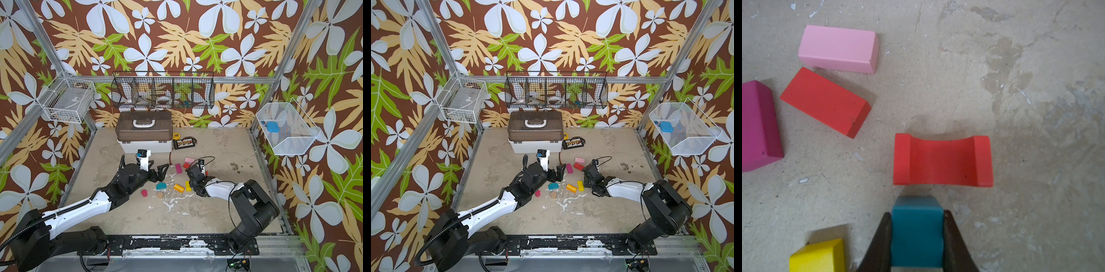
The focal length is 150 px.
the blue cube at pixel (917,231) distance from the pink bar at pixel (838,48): 13.9 cm
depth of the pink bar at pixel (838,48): 12.0 cm
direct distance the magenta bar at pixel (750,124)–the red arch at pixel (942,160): 14.0 cm
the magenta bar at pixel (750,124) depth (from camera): 10.2 cm
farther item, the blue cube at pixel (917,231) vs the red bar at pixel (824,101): the red bar
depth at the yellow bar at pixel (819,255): 9.1 cm
